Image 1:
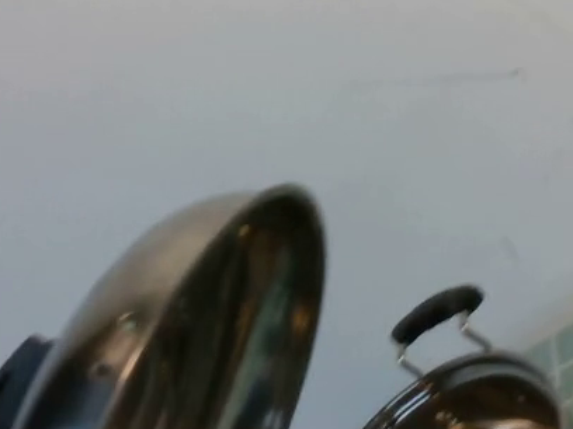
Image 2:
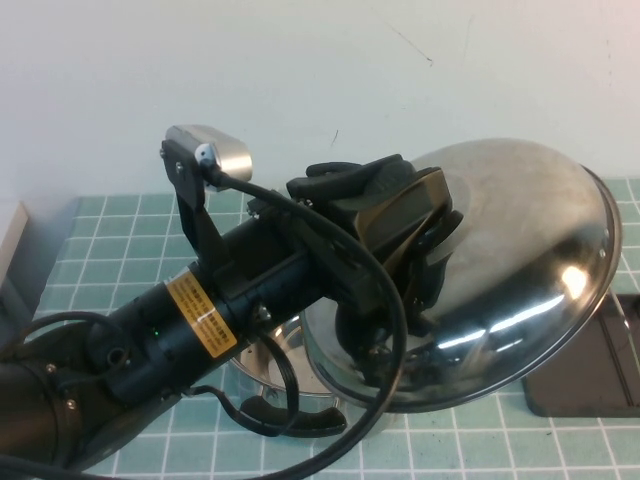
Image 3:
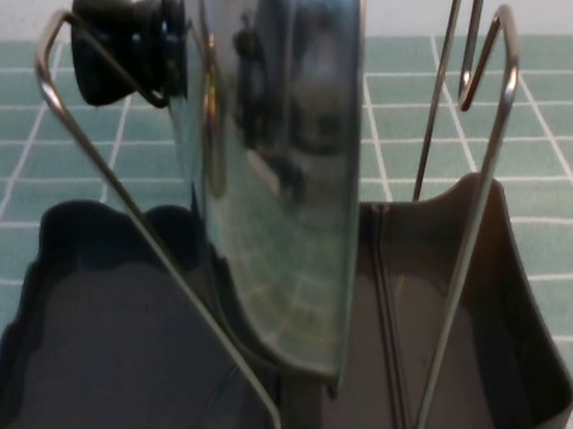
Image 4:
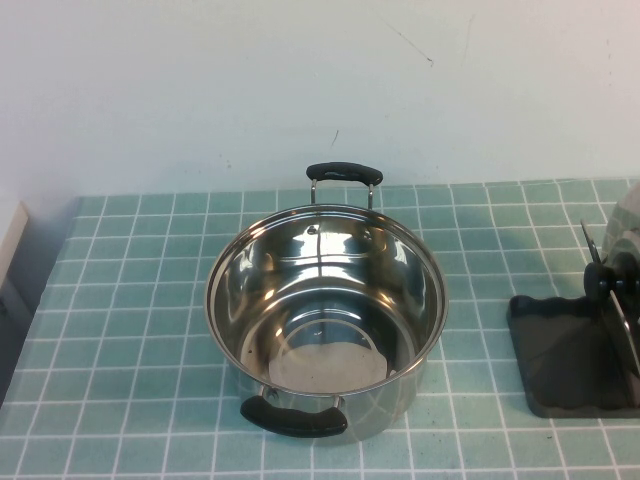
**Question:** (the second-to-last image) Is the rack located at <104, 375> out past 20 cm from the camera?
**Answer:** Yes.

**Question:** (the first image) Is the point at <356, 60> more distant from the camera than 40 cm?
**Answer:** Yes.

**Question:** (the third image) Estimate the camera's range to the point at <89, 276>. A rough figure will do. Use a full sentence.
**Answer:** In camera coordinates, the point at <89, 276> has a depth of 48 cm.

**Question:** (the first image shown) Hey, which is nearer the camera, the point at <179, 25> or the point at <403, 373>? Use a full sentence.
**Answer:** Looking at the point at <179, 25> and the point at <403, 373>, what sits nearer the lens is the point at <179, 25>.

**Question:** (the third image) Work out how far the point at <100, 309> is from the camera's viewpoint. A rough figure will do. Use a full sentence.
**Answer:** Looking through the camera, the point at <100, 309> is about 45 cm away.

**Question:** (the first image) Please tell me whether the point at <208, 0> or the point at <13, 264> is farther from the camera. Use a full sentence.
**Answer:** For the point at <208, 0> versus the point at <13, 264>, the deeper object is the point at <13, 264>.

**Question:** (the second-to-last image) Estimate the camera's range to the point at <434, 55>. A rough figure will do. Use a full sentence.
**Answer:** The estimated depth of the point at <434, 55> from the camera is 69 cm.

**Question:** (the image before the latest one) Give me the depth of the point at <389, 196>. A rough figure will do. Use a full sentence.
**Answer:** In camera coordinates, the point at <389, 196> has a depth of 53 cm.

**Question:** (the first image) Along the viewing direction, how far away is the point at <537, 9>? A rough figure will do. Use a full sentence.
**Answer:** By my estimate, the point at <537, 9> is 59 cm from the camera.

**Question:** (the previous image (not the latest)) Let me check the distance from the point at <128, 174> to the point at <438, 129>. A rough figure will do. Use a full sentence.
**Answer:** The actual distance between the point at <128, 174> and the point at <438, 129> is close to 22 cm.

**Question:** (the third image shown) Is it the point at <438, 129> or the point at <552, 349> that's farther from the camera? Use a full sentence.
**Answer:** Comparing the point at <438, 129> with the point at <552, 349>, the object at greater depth is the point at <438, 129>.

